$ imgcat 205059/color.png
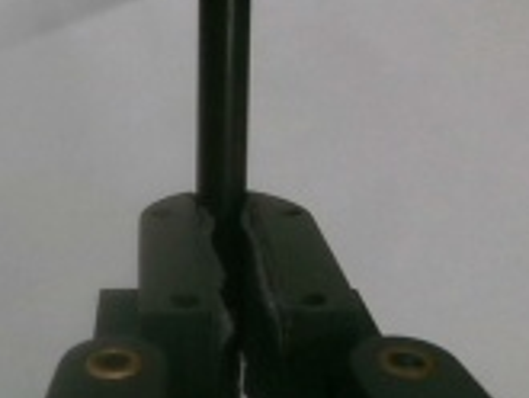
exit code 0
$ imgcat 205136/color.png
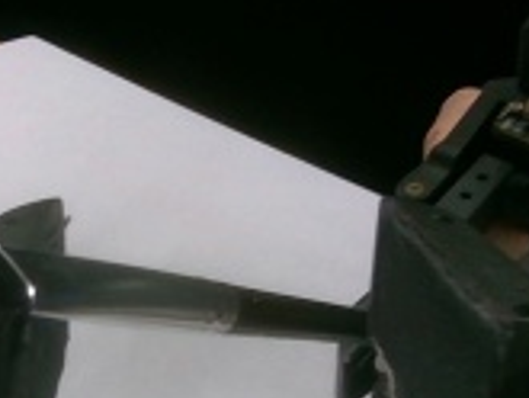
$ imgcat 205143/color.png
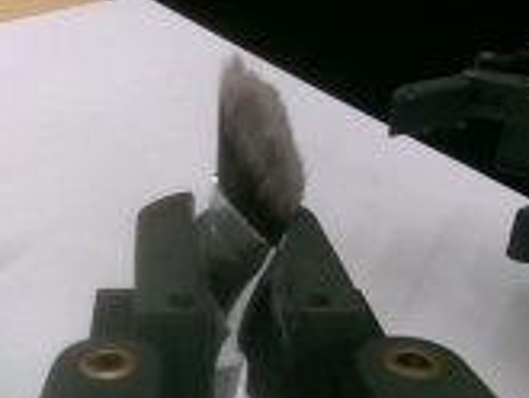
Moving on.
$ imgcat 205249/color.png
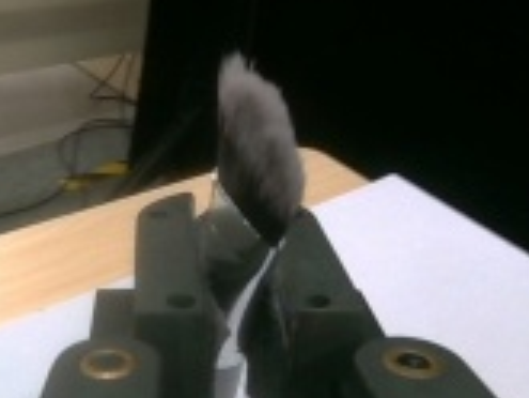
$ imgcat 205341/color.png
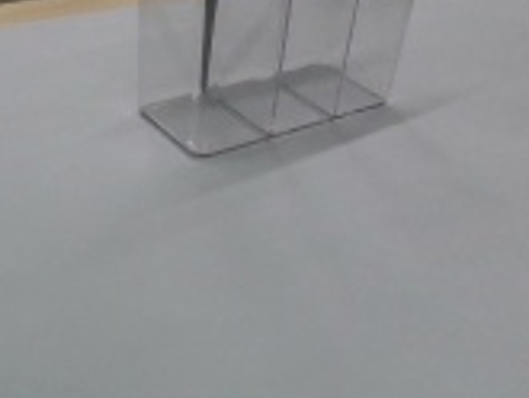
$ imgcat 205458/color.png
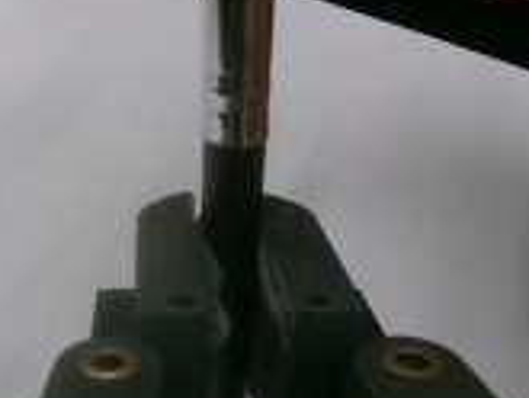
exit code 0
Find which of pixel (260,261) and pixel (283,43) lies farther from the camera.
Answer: pixel (283,43)
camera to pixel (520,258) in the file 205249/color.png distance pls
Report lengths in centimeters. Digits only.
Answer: 63.3
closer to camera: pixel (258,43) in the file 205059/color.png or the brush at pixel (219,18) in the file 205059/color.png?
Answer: brush at pixel (219,18) in the file 205059/color.png
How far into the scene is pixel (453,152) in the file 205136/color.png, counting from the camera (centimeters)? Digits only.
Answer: 22.3
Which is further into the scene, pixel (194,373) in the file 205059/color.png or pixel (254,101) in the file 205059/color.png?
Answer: pixel (254,101) in the file 205059/color.png
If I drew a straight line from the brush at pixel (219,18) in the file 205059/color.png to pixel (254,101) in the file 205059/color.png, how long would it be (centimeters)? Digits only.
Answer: 16.7
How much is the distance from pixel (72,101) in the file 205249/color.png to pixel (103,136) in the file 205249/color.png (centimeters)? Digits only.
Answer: 16.2
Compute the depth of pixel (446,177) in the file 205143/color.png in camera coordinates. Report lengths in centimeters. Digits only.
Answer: 56.0
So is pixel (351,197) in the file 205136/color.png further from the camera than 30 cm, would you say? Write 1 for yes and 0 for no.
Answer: 1
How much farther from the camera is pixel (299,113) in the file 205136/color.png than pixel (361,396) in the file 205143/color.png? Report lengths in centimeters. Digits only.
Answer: 103.4
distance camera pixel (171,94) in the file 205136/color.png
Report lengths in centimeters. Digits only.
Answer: 120.3
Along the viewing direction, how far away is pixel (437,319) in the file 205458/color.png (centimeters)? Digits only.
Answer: 27.9
